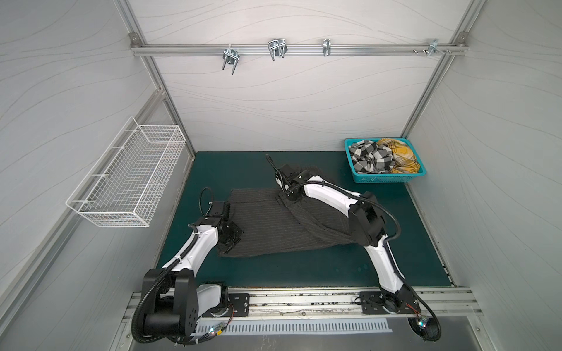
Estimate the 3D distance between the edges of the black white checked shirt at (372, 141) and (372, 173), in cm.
16.4
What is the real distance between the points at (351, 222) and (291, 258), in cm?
39.9
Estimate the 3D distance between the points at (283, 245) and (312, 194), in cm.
32.6
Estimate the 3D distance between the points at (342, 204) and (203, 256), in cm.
38.8
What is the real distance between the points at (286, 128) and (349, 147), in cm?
36.3
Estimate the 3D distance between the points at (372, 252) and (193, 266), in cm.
46.4
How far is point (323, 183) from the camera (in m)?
0.657
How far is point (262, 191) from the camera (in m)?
1.063
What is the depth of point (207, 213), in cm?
71.5
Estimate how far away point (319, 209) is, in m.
0.975
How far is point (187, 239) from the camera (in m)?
0.547
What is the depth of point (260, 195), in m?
1.047
